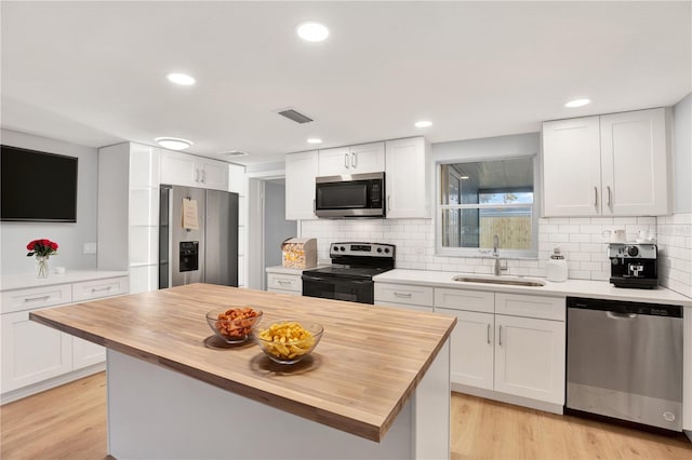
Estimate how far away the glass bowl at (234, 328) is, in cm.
124.5
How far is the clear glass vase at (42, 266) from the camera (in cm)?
307.4
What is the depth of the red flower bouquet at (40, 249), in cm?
306.2
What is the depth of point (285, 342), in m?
1.043
